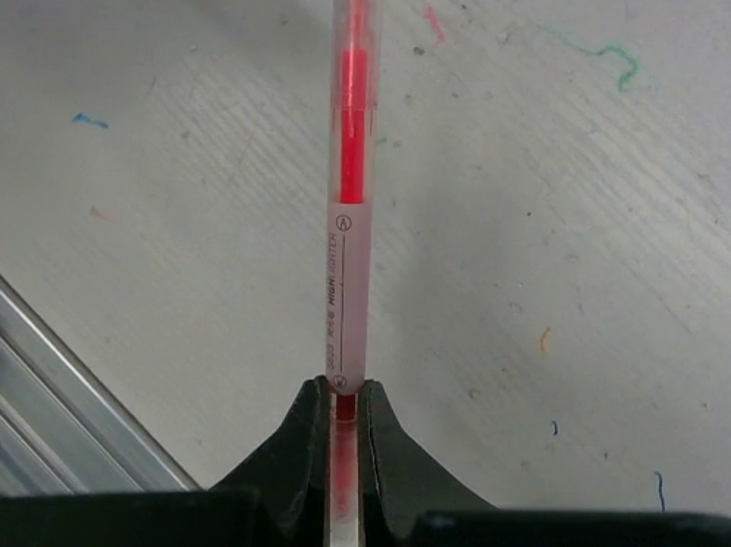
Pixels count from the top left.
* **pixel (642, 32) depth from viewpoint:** 18.5 centimeters
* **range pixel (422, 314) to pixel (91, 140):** 15.0 centimeters
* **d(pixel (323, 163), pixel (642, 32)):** 11.2 centimeters
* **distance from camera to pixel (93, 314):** 24.2 centimeters
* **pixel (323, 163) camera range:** 21.2 centimeters
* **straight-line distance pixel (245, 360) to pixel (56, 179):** 11.0 centimeters
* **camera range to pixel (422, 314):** 21.2 centimeters
